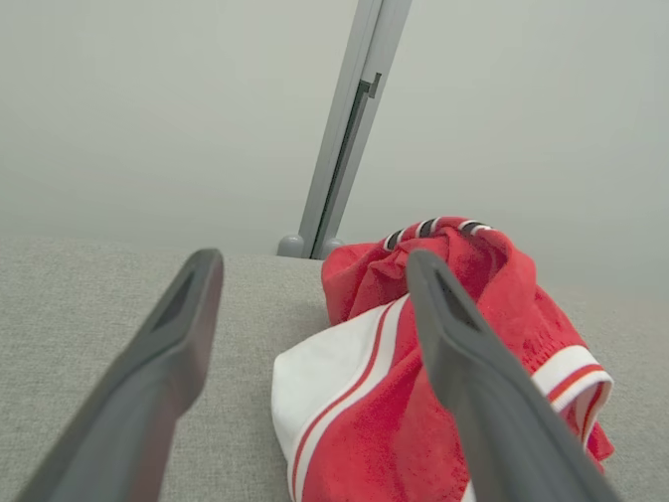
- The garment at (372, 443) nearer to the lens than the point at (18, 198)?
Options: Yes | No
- Yes
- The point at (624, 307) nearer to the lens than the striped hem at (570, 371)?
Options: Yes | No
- No
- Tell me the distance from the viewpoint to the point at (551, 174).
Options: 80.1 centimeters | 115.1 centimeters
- 80.1 centimeters
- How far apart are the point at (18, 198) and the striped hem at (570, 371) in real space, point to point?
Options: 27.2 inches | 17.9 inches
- 27.2 inches
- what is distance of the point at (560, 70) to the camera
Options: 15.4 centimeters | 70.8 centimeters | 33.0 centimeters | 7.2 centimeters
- 70.8 centimeters
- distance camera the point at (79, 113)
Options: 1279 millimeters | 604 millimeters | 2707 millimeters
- 604 millimeters
